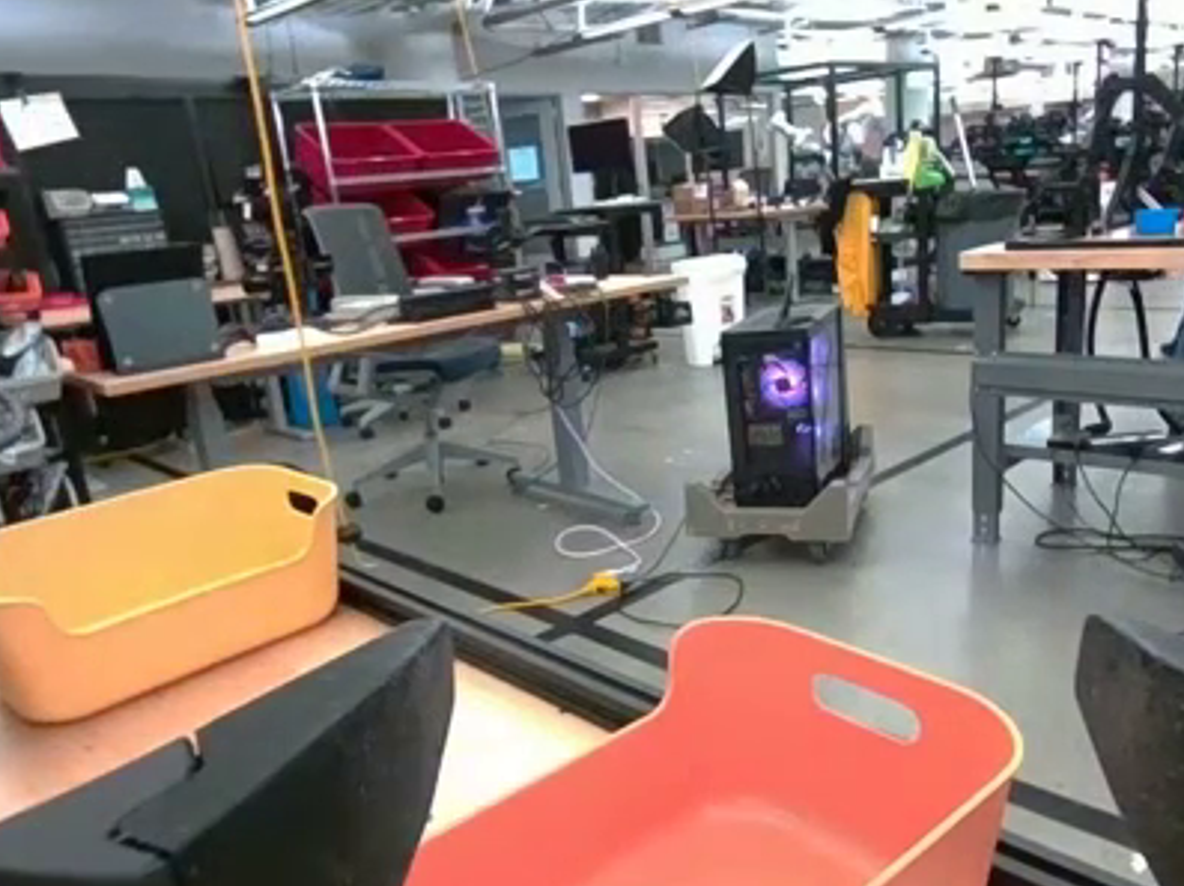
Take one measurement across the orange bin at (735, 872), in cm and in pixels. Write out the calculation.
Physical size ~ 16.3 cm
Edges: (469, 818), (1000, 818)
Size in the image = 1000 - 469 = 531 px
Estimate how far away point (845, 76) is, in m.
4.869
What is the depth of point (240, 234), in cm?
360.2
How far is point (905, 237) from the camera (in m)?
3.876
